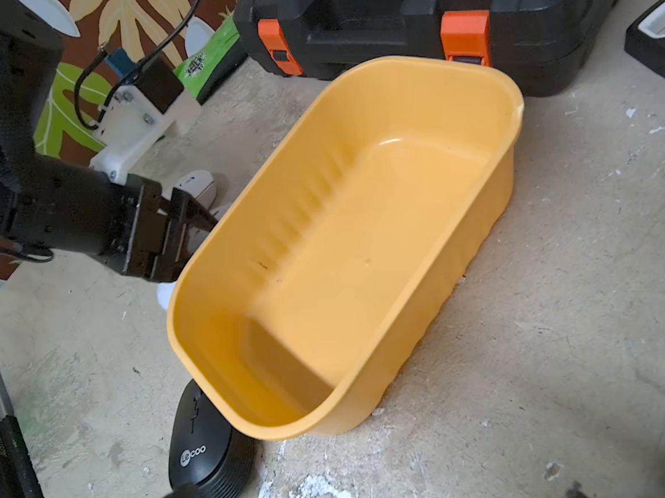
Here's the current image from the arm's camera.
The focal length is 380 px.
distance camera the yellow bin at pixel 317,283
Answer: It's about 30.4 centimeters away.
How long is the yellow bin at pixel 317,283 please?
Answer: It's about 24.8 centimeters long.
